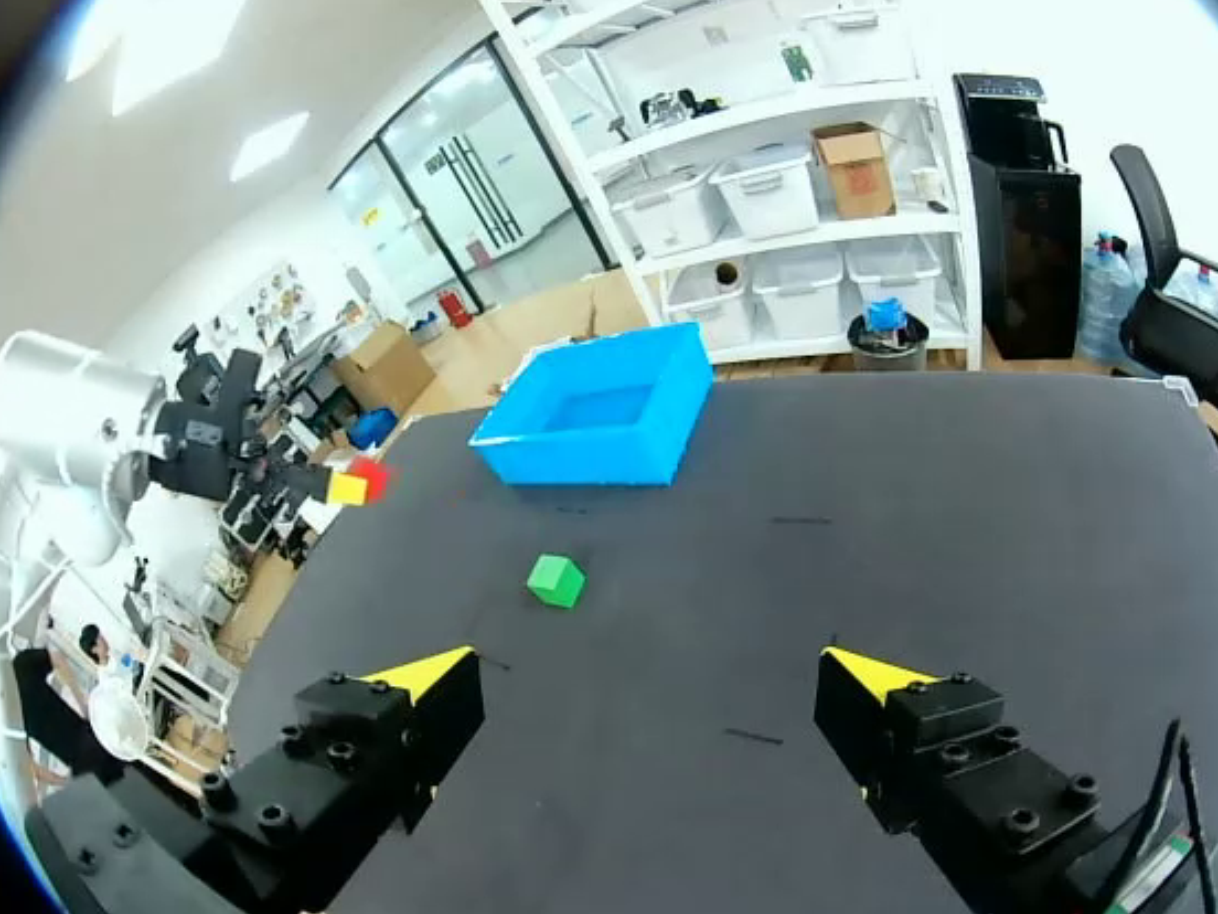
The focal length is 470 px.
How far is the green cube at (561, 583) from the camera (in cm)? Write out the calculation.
Actual size ~ 4.5 cm
Opposite edges: (531, 568), (581, 593)
Apparent size = sqrt((581 - 531)**2 + (593 - 568)**2) = 56 px
Depth = focal length * actual size / apparent size = 470 * 4.5 / 56 = 37.8 cm
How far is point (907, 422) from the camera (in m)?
0.359
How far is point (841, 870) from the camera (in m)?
0.170
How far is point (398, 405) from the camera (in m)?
3.085
